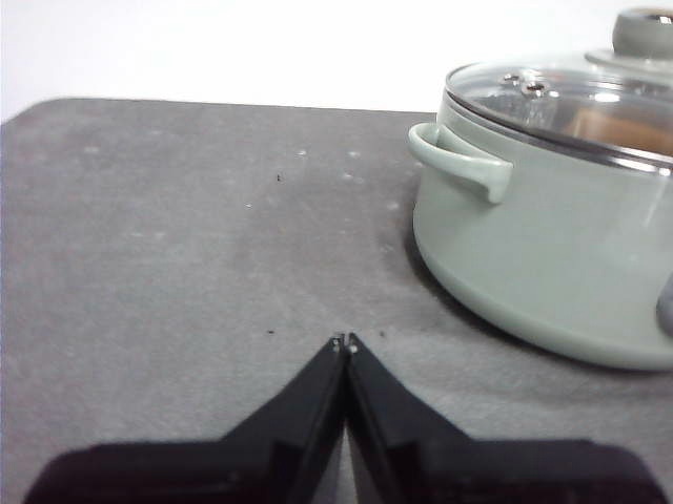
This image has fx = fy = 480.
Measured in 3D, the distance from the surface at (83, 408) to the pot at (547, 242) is 26 cm.
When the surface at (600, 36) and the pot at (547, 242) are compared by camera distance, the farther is the surface at (600, 36).
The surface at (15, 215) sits 41 cm from the camera.
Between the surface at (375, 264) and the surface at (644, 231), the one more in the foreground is the surface at (644, 231).
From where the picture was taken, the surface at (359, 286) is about 36 cm away.
